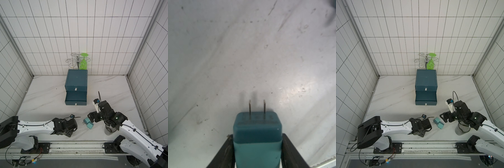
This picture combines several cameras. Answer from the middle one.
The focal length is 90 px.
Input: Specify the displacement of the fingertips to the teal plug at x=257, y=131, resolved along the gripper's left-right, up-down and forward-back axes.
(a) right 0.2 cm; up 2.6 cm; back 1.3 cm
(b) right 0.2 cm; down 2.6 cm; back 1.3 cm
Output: a
